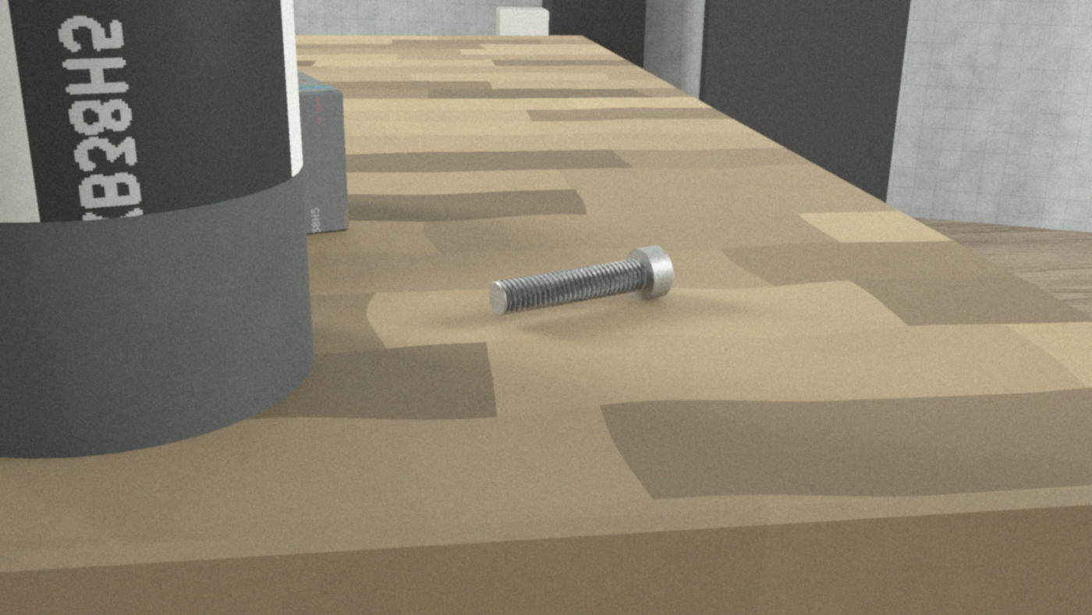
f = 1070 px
If you measured straight from point 117,41 to the bolt at 586,282 with a ruler, what would you get?
A: 24 millimetres B: 54 millimetres C: 117 millimetres
C
the camera and the bolt at 586,282 less than 600 millimetres apart?
A: Yes B: No
A
What's the camera's distance to point 973,218?
A: 5155 millimetres B: 3157 millimetres
B
